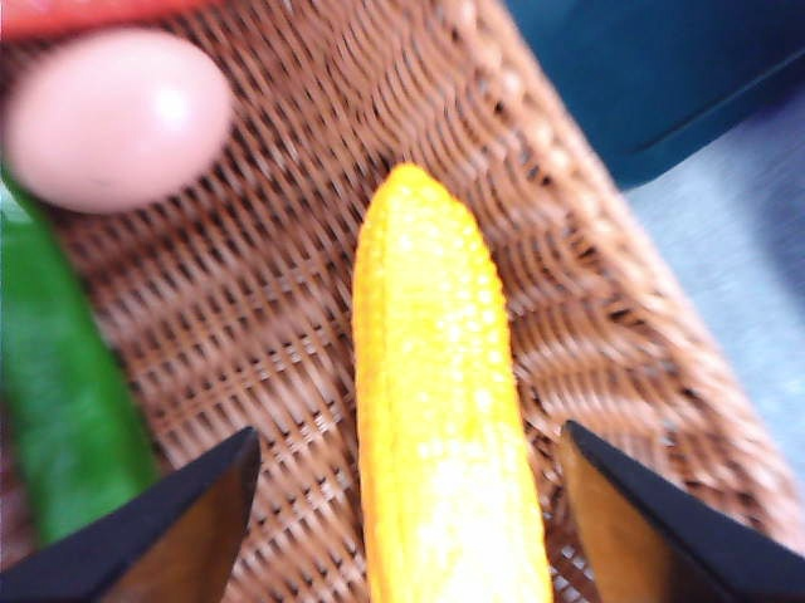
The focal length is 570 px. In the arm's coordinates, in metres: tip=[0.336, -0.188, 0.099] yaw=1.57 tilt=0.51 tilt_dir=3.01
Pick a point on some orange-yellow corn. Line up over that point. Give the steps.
Orange-yellow corn: pixel (443, 416)
Where the gripper would land: (408, 430)
Offset right in the picture ≈ 0.009 m
Offset up in the picture ≈ 0.004 m
Picture right, in the arm's axes = (cos(yaw), sin(yaw)) = (cos(1.57), sin(1.57)) = (0.001, 1.000)
Picture up, in the arm's axes = (-sin(yaw), cos(yaw)) = (-1.000, 0.001)
Move = offset right × picture right + offset up × picture up = 0.009 × (0.001, 1.000) + 0.004 × (-1.000, 0.001) = (-0.004, 0.009) m
Goal = tip + move = (0.336, -0.188) + (-0.004, 0.009) = (0.332, -0.179) m
Distance to move = √((-0.004)² + 0.009²) = 0.010 m
Lined up before moving (within 0.02 m)? 0.010 < 0.02, so yes
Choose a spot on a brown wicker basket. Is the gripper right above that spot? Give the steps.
Brown wicker basket: pixel (591, 278)
Where the gripper would land: (408, 430)
Offset right in the picture ≈ 0.049 m
Offset up in the picture ≈ 0.040 m
Picture right, in the arm's axes = (cos(yaw), sin(yaw)) = (cos(1.57), sin(1.57)) = (0.001, 1.000)
Picture up, in the arm's axes = (-sin(yaw), cos(yaw)) = (-1.000, 0.001)
Move = offset right × picture right + offset up × picture up = 0.049 × (0.001, 1.000) + 0.040 × (-1.000, 0.001) = (-0.040, 0.049) m
Goal = tip + move = (0.336, -0.188) + (-0.040, 0.049) = (0.296, -0.139) m
Distance to move = √((-0.040)² + 0.049²) = 0.063 m
Lined up (within 0.02 m)? 0.063 ≥ 0.02, so no
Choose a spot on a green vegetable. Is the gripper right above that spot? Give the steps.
Green vegetable: pixel (57, 402)
Where the gripper would land: (408, 430)
Offset right in the picture ≈ -0.092 m
Offset up in the picture ≈ 0.008 m
Picture right, in the arm's axes = (cos(yaw), sin(yaw)) = (cos(1.57), sin(1.57)) = (0.001, 1.000)
Picture up, in the arm's axes = (-sin(yaw), cos(yaw)) = (-1.000, 0.001)
Move = offset right × picture right + offset up × picture up = -0.092 × (0.001, 1.000) + 0.008 × (-1.000, 0.001) = (-0.008, -0.092) m
Goal = tip + move = (0.336, -0.188) + (-0.008, -0.092) = (0.328, -0.280) m
Distance to move = √((-0.008)² + (-0.092)²) = 0.092 m
Lined up (within 0.02 m)? 0.092 ≥ 0.02, so no
